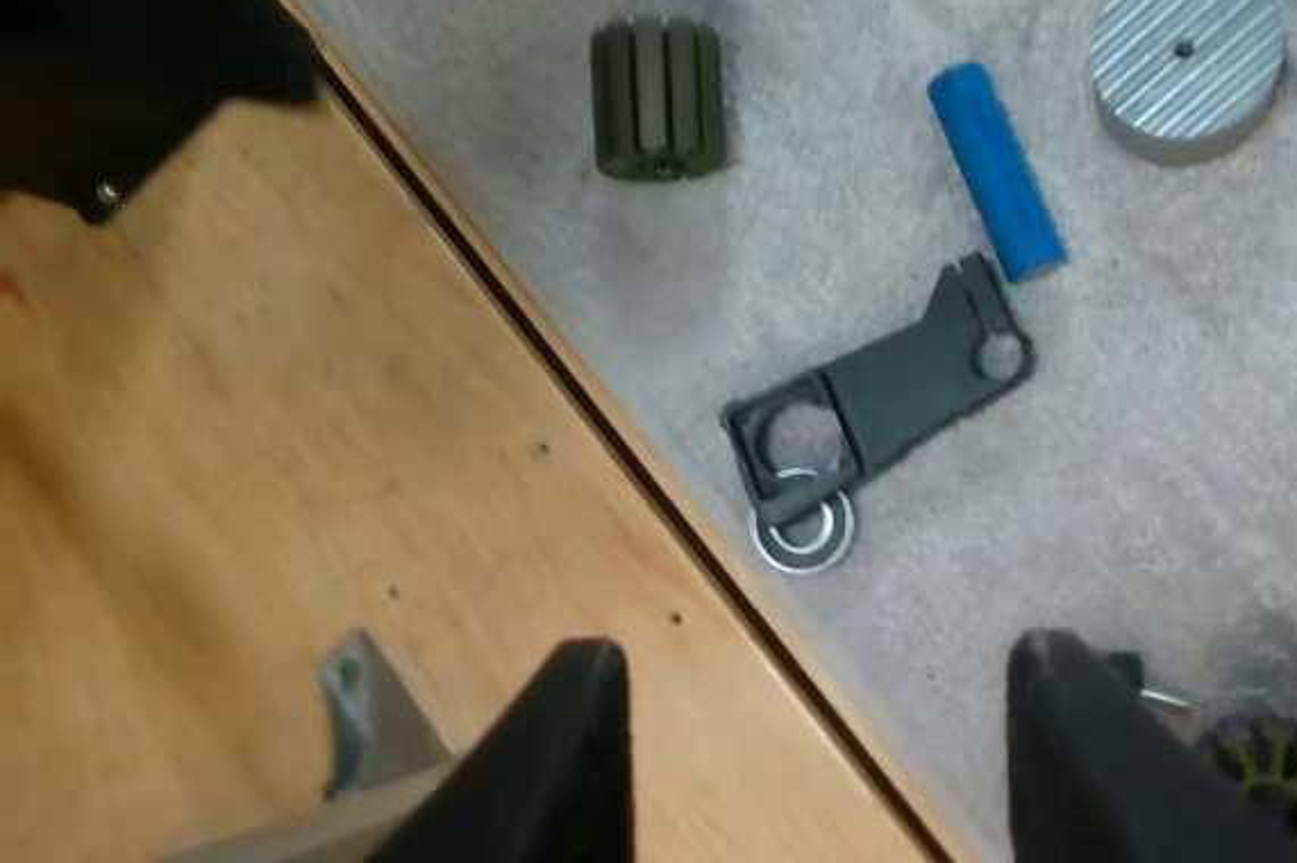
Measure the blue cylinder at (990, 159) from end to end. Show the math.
Real size ≈ 6.6 cm
Edge pixels: (951, 68), (1040, 272)
Apparent size = sqrt((1040 - 951)^2 + (272 - 68)^2) = 223 px
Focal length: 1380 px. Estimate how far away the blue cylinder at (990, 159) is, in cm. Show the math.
Distance from the camera = focal length * real size / apparent size = 1380 * 6.6 / 223 = 40.8 cm
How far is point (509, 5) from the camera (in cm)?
46.8
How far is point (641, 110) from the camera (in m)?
0.409
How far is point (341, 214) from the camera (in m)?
0.478
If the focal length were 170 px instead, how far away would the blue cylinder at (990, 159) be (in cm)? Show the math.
Distance from the camera = focal length * real size / apparent size = 170 * 6.6 / 223 = 5.0 cm
